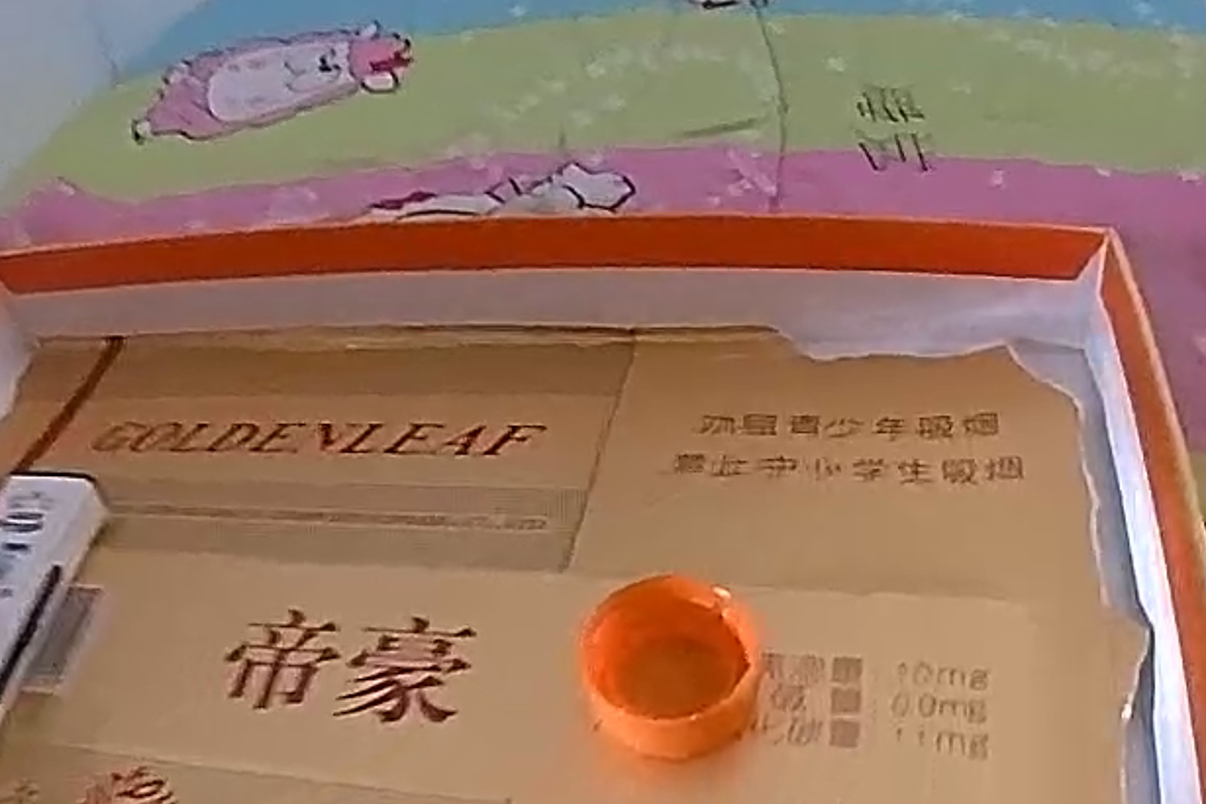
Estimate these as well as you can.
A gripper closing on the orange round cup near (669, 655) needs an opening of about 0.031 meters.
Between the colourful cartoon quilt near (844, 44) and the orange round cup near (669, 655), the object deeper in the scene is the colourful cartoon quilt.
